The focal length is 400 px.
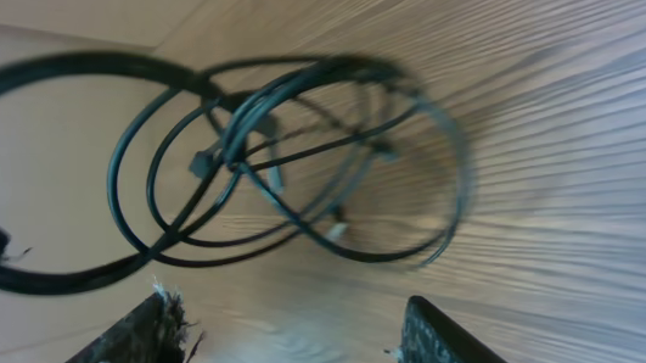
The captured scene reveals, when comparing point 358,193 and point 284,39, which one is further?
point 284,39

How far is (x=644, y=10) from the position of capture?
24.8 centimetres

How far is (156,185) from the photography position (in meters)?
0.921

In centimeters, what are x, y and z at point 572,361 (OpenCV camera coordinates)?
(17.6, 12.7, 29.3)

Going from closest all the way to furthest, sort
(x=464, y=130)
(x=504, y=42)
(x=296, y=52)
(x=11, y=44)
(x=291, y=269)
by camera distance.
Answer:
(x=504, y=42), (x=464, y=130), (x=296, y=52), (x=291, y=269), (x=11, y=44)

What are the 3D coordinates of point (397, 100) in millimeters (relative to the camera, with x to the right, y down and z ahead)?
(71, -79, 386)

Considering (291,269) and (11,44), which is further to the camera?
(11,44)

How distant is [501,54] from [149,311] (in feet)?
1.035

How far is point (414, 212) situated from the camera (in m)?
0.382

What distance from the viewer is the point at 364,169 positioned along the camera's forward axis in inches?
16.76

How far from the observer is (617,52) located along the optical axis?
10.19 inches

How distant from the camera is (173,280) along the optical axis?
0.873 m

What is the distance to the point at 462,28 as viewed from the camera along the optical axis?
332 mm

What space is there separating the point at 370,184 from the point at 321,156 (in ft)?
0.268

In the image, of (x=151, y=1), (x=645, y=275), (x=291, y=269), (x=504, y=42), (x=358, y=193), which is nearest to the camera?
(x=645, y=275)

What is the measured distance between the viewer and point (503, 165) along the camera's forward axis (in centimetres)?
31.8

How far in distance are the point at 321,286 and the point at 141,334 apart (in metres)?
0.435

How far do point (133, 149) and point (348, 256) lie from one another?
0.679m

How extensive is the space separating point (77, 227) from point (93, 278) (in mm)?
774

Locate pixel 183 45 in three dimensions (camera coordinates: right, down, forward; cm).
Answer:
(-27.6, -26.8, 75.2)

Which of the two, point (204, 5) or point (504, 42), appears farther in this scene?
point (204, 5)

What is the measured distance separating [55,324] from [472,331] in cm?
82.7

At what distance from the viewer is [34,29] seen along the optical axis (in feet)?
2.527
